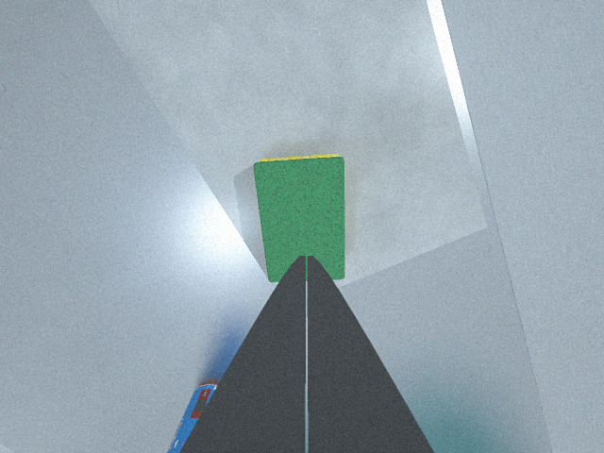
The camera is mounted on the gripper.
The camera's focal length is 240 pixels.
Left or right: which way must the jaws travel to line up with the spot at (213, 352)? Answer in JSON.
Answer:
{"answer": "left"}
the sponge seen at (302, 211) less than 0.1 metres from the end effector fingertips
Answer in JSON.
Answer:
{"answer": true}
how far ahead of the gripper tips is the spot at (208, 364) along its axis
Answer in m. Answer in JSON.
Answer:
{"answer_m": 0.095}
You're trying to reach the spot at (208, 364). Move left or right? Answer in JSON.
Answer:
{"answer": "left"}
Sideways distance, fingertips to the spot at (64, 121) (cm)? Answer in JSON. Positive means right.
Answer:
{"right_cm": -21.4}
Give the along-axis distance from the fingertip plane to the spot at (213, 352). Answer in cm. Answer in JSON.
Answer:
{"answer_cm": 9.5}
